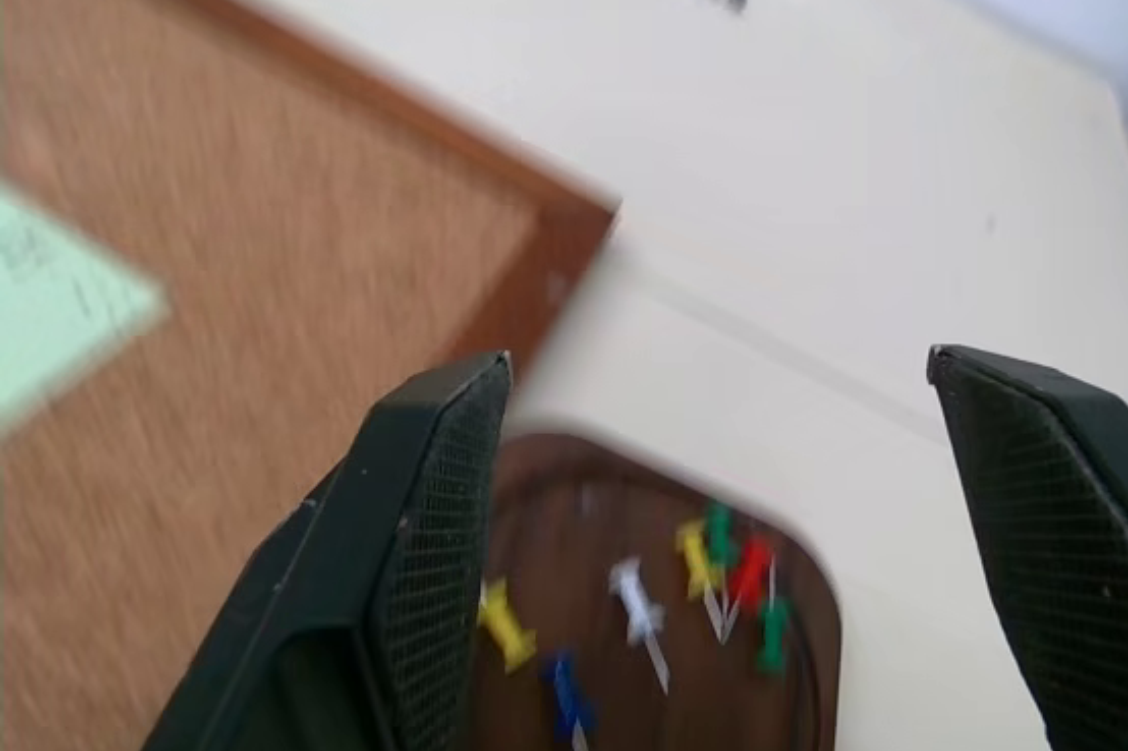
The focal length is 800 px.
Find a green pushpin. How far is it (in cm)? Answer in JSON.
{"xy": [776, 613], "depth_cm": 17.7}
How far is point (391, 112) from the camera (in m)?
0.221
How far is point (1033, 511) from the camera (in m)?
0.078
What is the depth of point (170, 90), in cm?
19.6
